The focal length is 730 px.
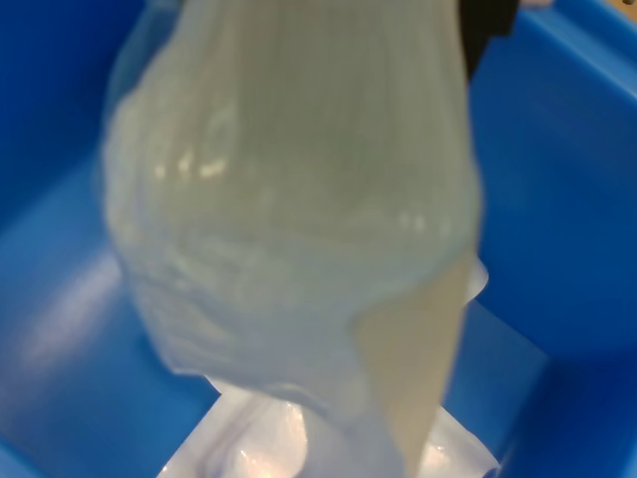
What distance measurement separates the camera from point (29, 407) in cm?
22.7

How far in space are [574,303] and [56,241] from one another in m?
0.167

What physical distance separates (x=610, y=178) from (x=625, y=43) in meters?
0.035

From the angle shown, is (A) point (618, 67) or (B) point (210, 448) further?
(B) point (210, 448)

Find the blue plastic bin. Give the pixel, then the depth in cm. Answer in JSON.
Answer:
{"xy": [592, 199], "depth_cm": 19.2}

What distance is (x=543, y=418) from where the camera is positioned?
0.827 feet

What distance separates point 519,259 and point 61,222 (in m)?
0.149

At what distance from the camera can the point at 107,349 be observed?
0.775 ft

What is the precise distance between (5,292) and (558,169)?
0.560 feet

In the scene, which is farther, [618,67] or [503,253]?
[503,253]

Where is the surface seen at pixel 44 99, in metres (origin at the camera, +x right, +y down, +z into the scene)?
(-0.092, -0.047, 0.248)

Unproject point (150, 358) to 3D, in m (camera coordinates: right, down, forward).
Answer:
(-0.054, 0.038, 0.238)

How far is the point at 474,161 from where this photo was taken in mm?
209

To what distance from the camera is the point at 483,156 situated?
0.205 metres

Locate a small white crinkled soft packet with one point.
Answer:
(295, 210)

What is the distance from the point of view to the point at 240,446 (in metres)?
0.227

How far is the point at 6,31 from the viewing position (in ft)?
0.698

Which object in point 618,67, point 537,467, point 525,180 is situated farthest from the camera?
point 537,467

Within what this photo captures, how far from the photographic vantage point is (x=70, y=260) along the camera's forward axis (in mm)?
242
